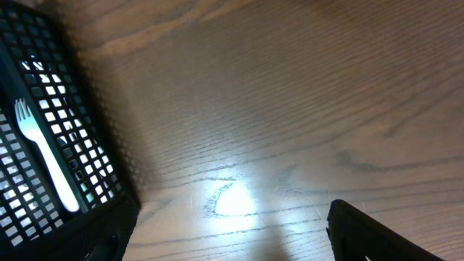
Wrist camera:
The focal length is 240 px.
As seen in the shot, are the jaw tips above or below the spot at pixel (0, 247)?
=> In the shot, the jaw tips are above the spot at pixel (0, 247).
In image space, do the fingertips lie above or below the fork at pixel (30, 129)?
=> In the camera image, the fingertips are below the fork at pixel (30, 129).
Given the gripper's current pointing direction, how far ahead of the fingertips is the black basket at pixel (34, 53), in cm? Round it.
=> That'd be 16 centimetres.
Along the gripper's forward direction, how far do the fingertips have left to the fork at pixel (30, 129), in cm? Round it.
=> That'd be 18 centimetres.
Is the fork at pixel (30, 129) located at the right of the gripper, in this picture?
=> No
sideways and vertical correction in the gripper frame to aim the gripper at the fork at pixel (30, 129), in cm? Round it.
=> The in-plane displacement from the gripper axis to the fork at pixel (30, 129) amounts to 24 centimetres to the left and 5 centimetres down.
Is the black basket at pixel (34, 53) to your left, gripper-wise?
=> Yes
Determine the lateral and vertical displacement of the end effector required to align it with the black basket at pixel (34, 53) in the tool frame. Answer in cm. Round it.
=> It's 18 centimetres to the left and 5 centimetres up in the gripper's frame.
